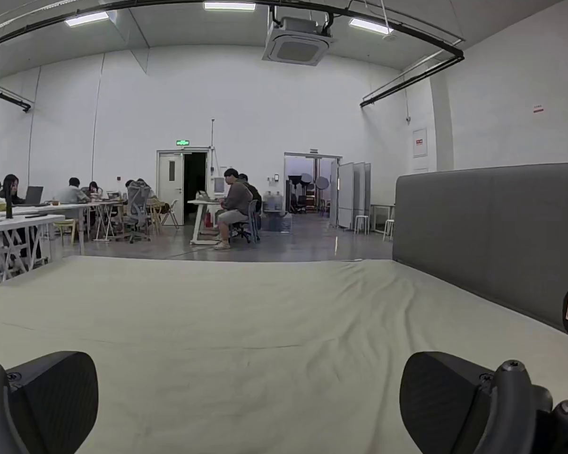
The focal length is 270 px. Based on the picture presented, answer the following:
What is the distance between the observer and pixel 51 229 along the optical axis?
1758mm

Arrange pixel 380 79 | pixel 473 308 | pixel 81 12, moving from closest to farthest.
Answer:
1. pixel 473 308
2. pixel 81 12
3. pixel 380 79

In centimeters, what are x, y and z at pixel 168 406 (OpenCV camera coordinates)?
(-19.0, 31.9, 37.3)

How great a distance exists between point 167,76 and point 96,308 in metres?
7.592

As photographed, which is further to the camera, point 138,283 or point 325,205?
point 325,205

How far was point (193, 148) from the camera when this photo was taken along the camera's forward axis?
6664mm

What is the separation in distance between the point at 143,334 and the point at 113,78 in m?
8.224

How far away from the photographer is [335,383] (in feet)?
1.582

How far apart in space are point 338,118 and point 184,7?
5.175 metres

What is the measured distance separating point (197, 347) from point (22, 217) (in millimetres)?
1368

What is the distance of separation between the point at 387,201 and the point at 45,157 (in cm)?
1052.5

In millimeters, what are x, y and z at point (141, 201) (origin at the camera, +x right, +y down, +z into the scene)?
(-2487, -447, 4241)

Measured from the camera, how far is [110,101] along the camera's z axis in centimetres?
592.3

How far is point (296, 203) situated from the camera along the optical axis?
27.075 ft

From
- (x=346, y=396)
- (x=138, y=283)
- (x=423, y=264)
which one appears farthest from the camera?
(x=423, y=264)

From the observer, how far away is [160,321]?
27.18 inches

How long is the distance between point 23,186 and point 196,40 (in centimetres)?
685.1

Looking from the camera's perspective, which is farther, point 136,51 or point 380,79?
point 380,79

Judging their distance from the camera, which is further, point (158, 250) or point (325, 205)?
point (325, 205)

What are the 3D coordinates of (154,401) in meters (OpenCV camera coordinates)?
(-0.220, 0.317, 0.376)

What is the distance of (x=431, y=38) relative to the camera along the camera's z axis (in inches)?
141.60

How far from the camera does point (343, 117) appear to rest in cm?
752.3

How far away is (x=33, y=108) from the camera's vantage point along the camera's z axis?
17.151 feet
